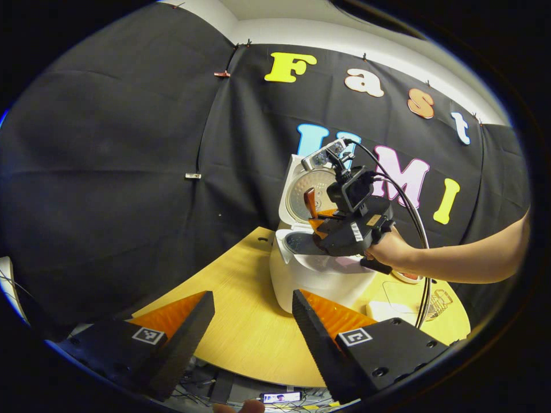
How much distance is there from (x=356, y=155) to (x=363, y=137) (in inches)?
4.96

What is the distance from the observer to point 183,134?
2.426ft

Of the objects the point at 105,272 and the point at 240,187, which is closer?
the point at 105,272

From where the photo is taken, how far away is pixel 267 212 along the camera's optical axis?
97.3 centimetres

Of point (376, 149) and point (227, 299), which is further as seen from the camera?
point (376, 149)

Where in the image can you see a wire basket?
(437, 304)

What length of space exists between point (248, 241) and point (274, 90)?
3.038 ft

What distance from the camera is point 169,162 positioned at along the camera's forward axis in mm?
709

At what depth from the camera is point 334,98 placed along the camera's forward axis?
0.81 meters

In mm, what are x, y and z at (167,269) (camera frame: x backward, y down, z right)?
(-818, 391, -580)

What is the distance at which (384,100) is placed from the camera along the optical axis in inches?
29.78

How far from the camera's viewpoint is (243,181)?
0.95 meters

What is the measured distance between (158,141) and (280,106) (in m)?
0.65

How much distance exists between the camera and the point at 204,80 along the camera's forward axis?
28.00 inches

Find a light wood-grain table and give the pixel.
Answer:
(240,320)

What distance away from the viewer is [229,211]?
3.256 feet

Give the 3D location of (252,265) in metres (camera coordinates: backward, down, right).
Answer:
(-0.570, 0.222, -0.071)

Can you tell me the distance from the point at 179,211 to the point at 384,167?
1.09 m

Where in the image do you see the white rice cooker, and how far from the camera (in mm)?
[311, 275], 307 mm

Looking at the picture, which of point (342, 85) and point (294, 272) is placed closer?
point (294, 272)
